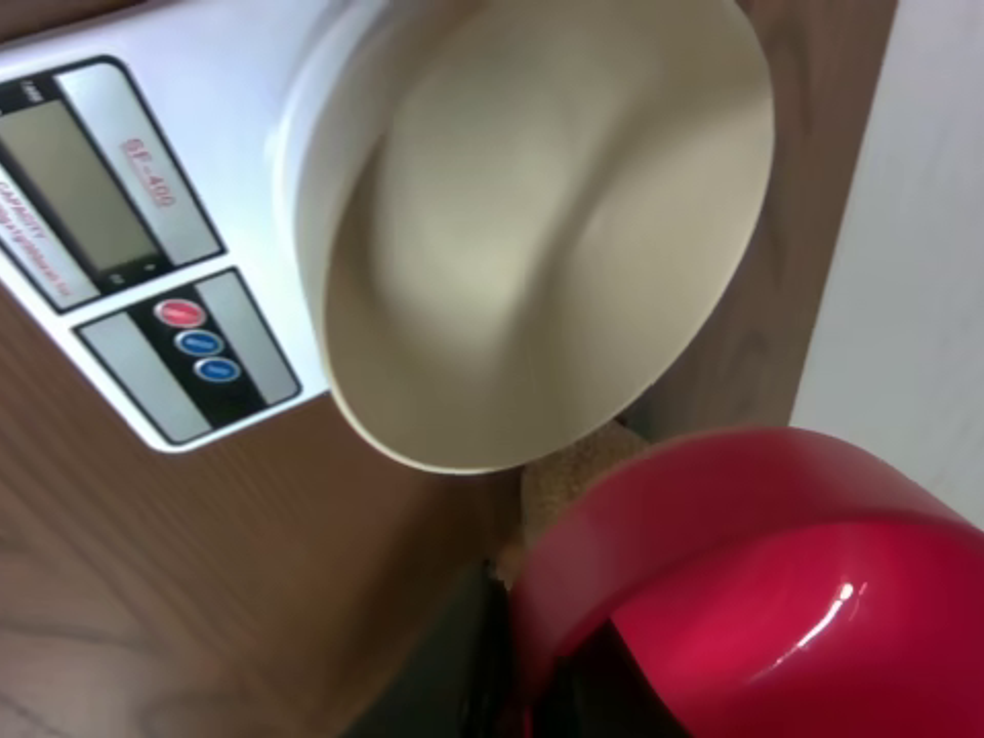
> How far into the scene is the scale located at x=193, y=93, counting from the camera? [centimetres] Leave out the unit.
19.1
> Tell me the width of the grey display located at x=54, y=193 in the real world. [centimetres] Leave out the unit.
2.1
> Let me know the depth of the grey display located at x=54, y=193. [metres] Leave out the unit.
0.190
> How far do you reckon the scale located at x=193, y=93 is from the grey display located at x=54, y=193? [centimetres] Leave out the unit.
5.0
